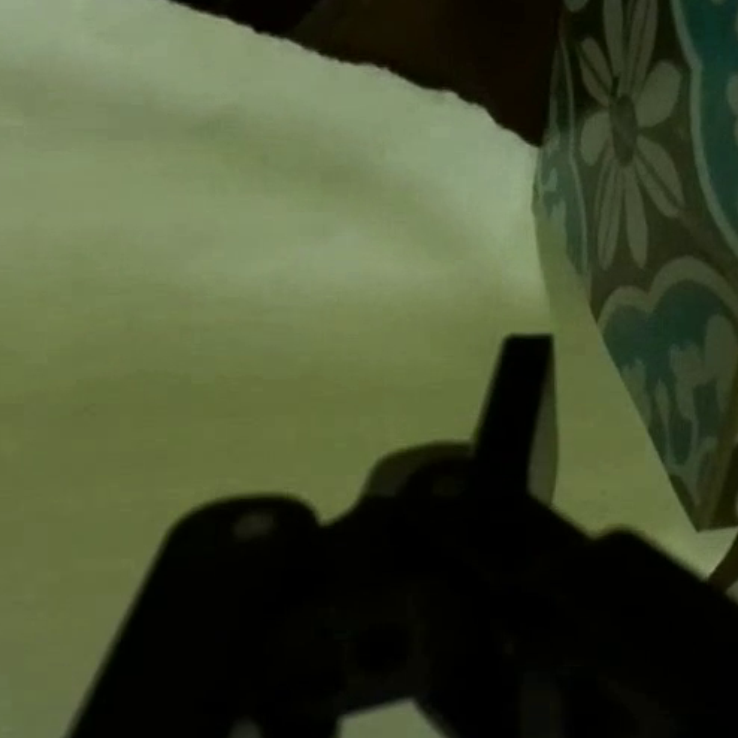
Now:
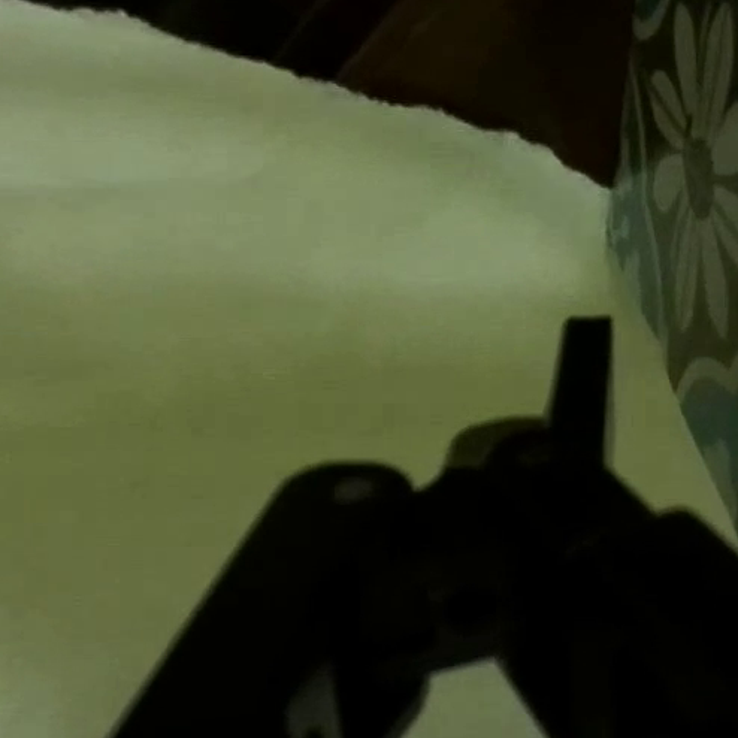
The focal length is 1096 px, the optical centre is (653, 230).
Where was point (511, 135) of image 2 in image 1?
[450, 94]
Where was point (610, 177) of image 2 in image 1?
[539, 136]
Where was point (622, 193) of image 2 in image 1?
[550, 150]
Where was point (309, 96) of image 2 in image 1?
[265, 52]
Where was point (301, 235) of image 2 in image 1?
[250, 183]
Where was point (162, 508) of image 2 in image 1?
[107, 440]
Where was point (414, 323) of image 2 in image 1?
[353, 271]
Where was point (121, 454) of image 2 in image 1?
[71, 387]
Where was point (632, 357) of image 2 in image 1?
[555, 308]
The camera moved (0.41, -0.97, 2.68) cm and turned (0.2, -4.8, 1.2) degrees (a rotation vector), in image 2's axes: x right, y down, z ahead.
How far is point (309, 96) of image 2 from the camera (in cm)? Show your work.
Same point in image 1: (265, 52)
Lens distortion: small
Corrected for the turn = (265, 52) rotated by (-0.2, 4.8, -1.2) degrees = (362, 67)
Parallax in x = 362 − 309 = 53 px
Pixels from centre = 362 − 653 = -291 px
Depth = (focal length × move right − pixels from centre × move ahead) ÷ parallax = (1096 × 0.41 − (-291) × 2.68) ÷ 53 = (449.36 − (-779.88)) ÷ 53 = 1229.24 ÷ 53 = 23.2 cm
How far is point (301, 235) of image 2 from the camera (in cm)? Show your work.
Same point in image 1: (250, 183)
Lens distortion: small
Corrected for the turn = (250, 183) rotated by (-0.2, 4.8, -1.2) degrees = (351, 195)
Parallax in x = 351 − 301 = 50 px
Pixels from centre = 351 − 653 = -302 px
Depth = (focal length × move right − pixels from centre × move ahead) ÷ parallax = (1096 × 0.41 − (-302) × 2.68) ÷ 50 = (449.36 − (-809.36)) ÷ 50 = 1258.72 ÷ 50 = 25.2 cm
